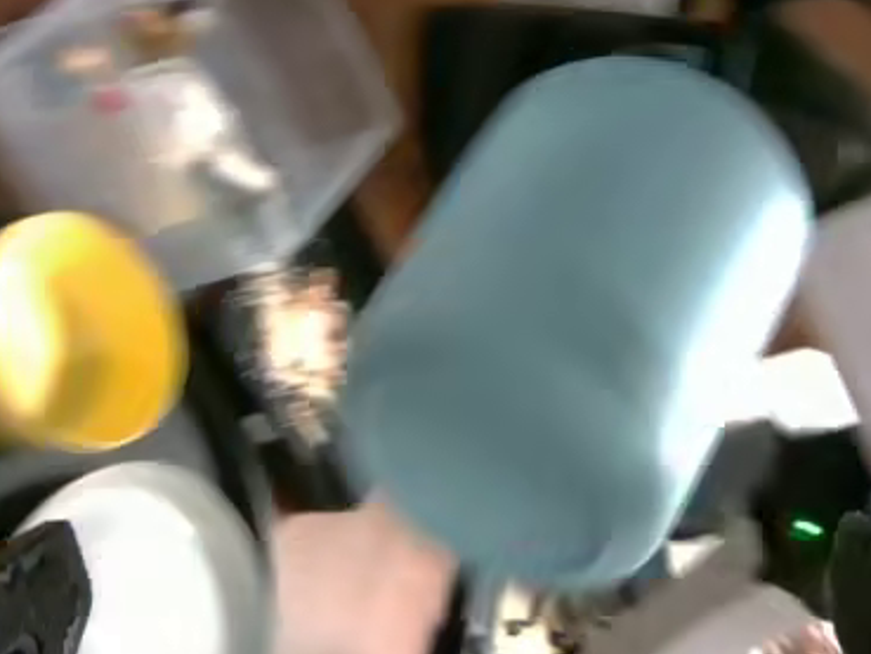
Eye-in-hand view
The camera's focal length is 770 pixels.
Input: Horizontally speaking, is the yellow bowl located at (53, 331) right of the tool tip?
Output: no
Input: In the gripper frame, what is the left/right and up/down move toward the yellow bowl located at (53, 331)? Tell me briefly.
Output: Move 222 mm left and 132 mm down.
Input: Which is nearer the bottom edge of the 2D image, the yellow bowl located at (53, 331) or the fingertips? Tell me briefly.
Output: The fingertips are nearer the bottom of the 2D image than the yellow bowl located at (53, 331).
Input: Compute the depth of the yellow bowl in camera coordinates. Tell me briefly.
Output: 415 mm or so.
